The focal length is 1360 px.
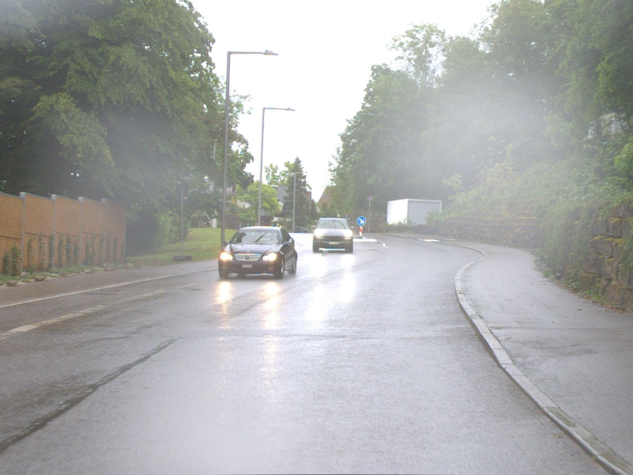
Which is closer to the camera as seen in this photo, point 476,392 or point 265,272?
point 476,392

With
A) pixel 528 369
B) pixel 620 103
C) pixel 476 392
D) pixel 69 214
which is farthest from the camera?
pixel 620 103

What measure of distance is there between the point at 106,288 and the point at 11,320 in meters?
8.67

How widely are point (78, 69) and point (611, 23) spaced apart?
20545mm

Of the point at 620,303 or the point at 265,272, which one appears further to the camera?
the point at 265,272

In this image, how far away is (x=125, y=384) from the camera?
1275 cm

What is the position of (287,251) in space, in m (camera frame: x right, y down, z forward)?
(-0.78, 0.39, 36.63)

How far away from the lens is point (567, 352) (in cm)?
1520

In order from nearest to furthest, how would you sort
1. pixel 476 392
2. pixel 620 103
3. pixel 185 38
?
pixel 476 392 → pixel 185 38 → pixel 620 103

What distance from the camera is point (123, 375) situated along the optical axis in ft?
43.9

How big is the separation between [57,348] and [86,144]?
21199 mm

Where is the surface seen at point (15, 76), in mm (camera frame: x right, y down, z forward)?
(-8483, -4497, 38216)

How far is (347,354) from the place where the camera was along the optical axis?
15505 mm

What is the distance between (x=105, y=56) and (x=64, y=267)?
23.9 ft

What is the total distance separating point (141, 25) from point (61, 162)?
198 inches

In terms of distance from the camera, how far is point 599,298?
25.2 metres

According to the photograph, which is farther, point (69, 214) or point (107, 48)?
point (107, 48)

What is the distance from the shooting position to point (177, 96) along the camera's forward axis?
1525 inches

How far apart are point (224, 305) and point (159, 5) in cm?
1575

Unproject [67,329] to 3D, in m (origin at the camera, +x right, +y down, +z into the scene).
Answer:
(-3.28, 1.20, 17.89)

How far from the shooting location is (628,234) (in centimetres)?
2413

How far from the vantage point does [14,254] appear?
97.3 ft

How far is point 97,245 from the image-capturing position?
36.5 m
